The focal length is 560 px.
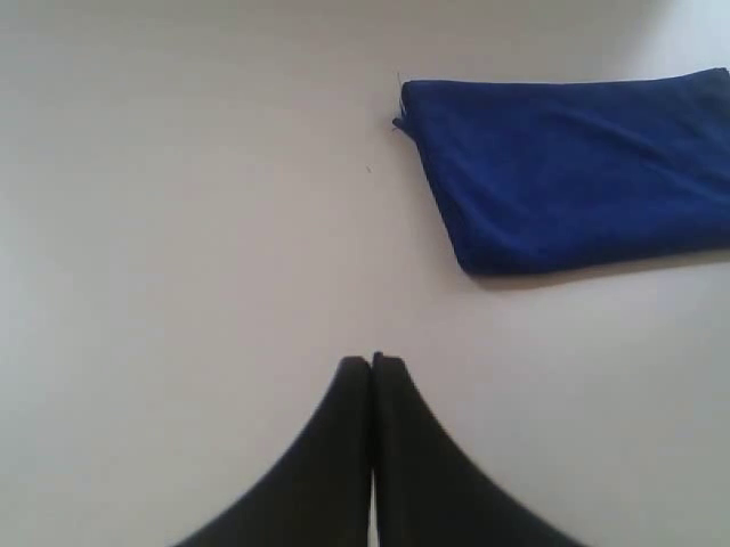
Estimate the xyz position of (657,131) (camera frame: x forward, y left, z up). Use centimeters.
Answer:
(44.0, -22.9, 9.1)

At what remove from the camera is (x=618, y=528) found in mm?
260

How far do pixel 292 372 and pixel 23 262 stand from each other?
6.19 inches

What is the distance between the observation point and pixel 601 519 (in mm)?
261

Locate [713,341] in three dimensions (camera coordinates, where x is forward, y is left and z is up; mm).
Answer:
(336, -208, -55)

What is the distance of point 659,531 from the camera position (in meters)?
0.262

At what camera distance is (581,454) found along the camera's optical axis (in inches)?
11.04

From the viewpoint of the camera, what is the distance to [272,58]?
17.99 inches

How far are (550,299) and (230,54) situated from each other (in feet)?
1.016

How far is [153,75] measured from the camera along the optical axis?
422 millimetres

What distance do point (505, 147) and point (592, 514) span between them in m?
0.241

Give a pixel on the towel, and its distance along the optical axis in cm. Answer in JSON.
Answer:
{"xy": [570, 171], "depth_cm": 39.7}

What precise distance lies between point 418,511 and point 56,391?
24.9 cm

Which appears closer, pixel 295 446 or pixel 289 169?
pixel 295 446

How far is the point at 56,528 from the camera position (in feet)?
0.745

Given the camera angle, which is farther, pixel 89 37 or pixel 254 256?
pixel 89 37

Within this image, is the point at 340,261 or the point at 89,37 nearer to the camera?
the point at 340,261

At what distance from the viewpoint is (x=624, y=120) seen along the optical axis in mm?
443
